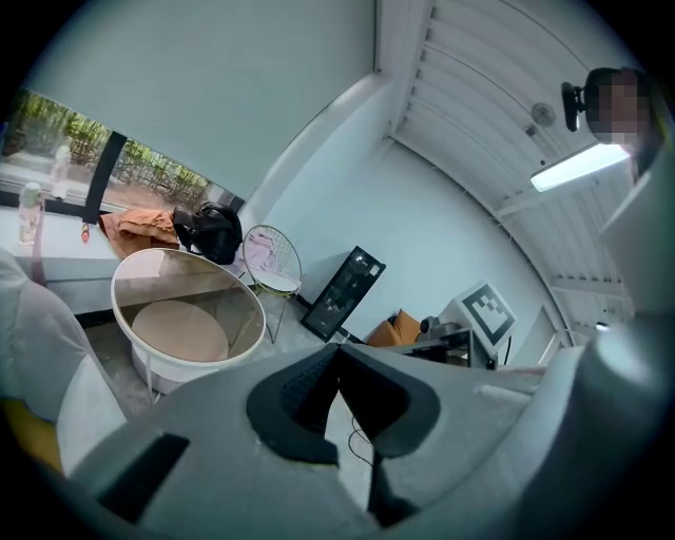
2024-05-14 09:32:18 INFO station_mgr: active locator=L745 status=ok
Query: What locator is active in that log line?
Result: L745
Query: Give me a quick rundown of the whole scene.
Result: A tilted fisheye view of a white-walled room with a ribbed ceiling and a window onto greenery. There's a round glass-topped table near the window ledge, with an orange-brown cloth and a black bag behind it. A black-and-white marker sits on a white box further right, and dark gripper parts fill the foreground.
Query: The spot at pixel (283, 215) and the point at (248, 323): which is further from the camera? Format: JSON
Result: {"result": "spot at pixel (283, 215)"}
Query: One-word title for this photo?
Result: Workspace
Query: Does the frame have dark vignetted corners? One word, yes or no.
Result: Yes
